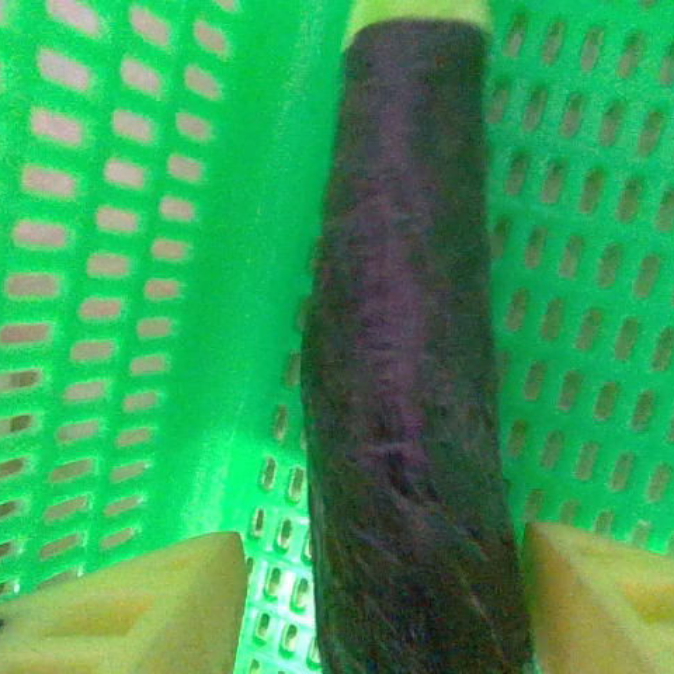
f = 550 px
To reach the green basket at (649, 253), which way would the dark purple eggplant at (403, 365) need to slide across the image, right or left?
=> right
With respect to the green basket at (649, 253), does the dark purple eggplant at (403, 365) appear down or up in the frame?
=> down
